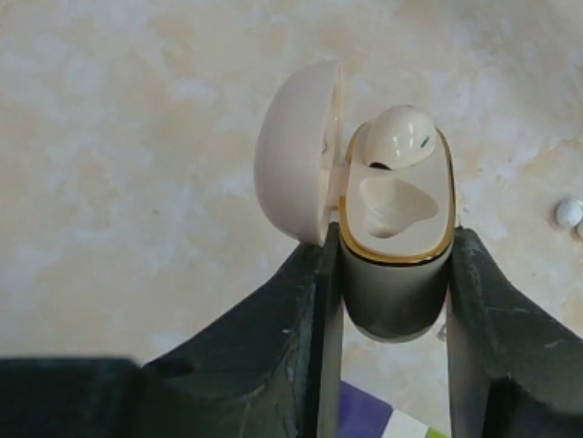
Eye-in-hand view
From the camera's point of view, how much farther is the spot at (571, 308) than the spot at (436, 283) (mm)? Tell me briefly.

The spot at (571, 308) is farther by 250 millimetres.

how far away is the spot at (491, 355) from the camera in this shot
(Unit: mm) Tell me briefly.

77 millimetres from the camera.

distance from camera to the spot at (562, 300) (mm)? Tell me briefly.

It's about 376 millimetres away.

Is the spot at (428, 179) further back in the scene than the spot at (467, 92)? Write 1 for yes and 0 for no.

0

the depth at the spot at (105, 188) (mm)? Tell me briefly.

Estimated at 356 millimetres.

